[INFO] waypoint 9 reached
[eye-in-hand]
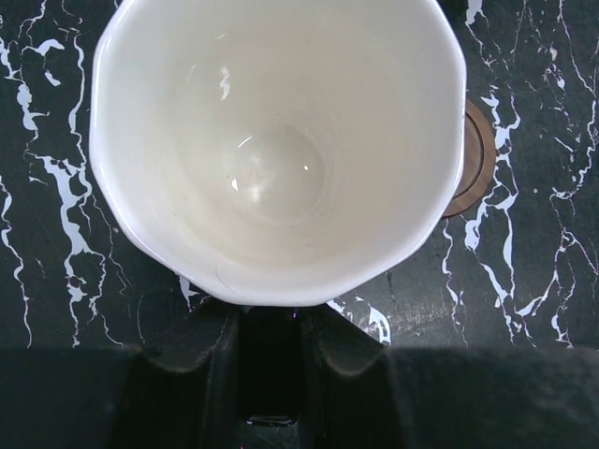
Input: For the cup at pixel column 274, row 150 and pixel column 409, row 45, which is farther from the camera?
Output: The cup at pixel column 274, row 150.
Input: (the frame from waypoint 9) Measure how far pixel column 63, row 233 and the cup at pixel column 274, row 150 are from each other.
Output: About 7.0 in apart.
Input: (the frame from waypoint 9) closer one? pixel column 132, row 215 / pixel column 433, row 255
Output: Looks like pixel column 132, row 215.
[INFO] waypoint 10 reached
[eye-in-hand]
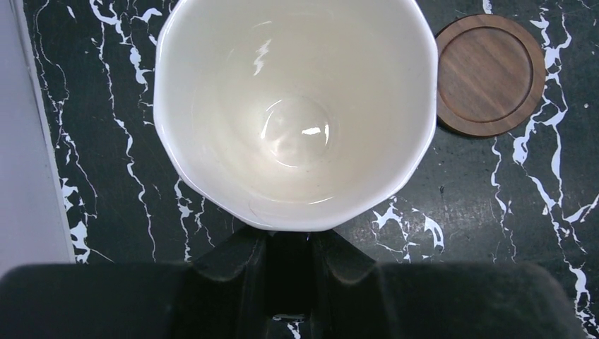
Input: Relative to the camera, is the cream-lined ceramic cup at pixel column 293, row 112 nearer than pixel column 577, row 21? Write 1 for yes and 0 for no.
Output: 1
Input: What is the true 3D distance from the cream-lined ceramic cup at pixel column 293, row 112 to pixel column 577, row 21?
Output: Roughly 9.6 in in a straight line.
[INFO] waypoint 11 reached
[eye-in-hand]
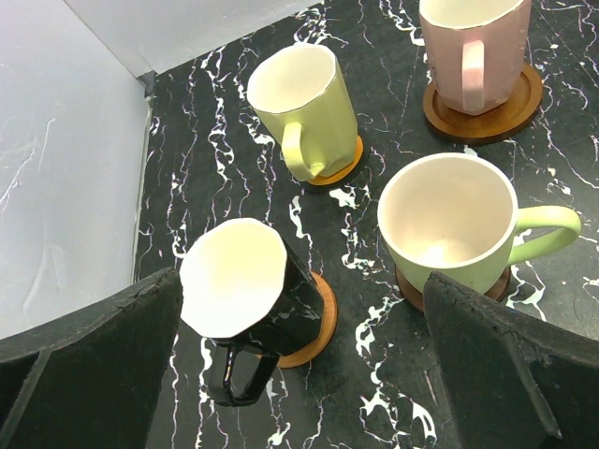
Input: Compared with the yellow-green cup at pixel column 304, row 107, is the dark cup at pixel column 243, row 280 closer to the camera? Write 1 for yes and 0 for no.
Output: 1
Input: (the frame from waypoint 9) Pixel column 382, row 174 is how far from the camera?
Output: The camera is 4.0 in from pixel column 382, row 174.
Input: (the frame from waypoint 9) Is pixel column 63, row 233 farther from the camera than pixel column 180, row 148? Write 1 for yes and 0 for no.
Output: 1
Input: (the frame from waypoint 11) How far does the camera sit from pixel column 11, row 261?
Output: About 14.9 in.
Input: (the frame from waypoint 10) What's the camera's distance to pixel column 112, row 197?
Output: 9.3 in from the camera.
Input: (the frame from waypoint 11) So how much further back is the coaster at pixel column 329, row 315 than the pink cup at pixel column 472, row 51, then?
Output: The coaster at pixel column 329, row 315 is 2.0 in farther back.
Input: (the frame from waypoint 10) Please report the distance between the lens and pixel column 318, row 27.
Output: Approximately 4.2 in.
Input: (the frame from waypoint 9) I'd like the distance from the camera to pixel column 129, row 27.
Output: Maybe 3.6 in.
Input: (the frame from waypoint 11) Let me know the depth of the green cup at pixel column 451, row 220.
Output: 11.8 in, roughly.
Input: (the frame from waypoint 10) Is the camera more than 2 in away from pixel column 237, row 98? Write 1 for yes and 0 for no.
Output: 1
